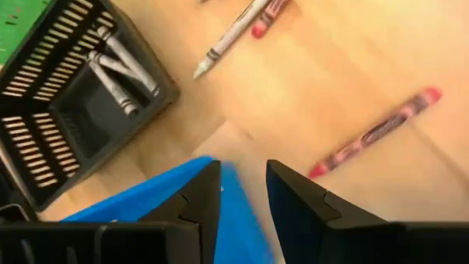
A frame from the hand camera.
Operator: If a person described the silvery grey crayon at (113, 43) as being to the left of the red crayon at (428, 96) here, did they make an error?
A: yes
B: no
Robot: B
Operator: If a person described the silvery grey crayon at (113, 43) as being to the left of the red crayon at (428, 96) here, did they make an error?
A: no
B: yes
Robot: A
